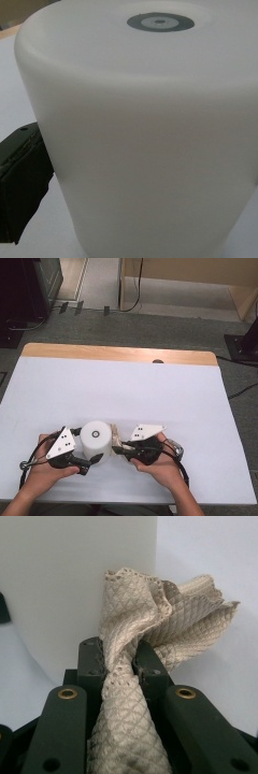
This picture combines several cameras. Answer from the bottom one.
For this image, determine the depth of the point at (157, 743).
Answer: Roughly 6.8 centimeters from the viewpoint.
Depth to the cloth at pixel (145, 618), please.
Answer: It's roughly 9.5 centimeters from the lens.
the point at (231, 707) or the point at (122, 728) nearer to camera
Answer: The point at (122, 728), it seems.
Between the point at (231, 707) and the cloth at pixel (145, 618), how far is it?
Answer: It's about 8.2 centimeters.
Which object lies further away from the lens, the point at (217, 617) or the point at (244, 630)?
Answer: The point at (244, 630) is the more distant one.
Looking at this photo, what's the depth of the point at (172, 720)?
Answer: Roughly 6.8 centimeters.
Tell me the distance from the camera to the point at (200, 538).
Answer: It's roughly 24.4 centimeters from the lens.
